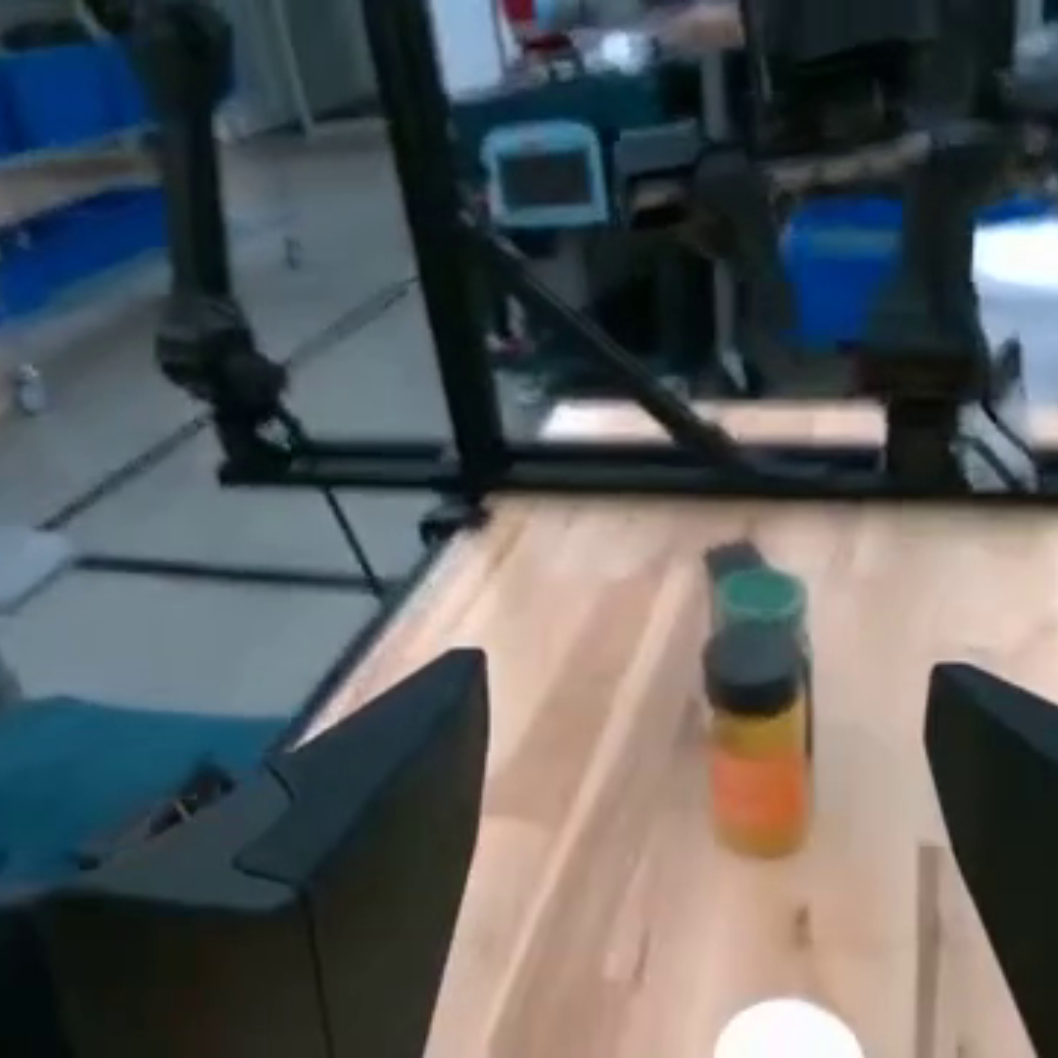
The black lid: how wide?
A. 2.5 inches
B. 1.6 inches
B
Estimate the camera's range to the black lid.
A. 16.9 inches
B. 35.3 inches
A
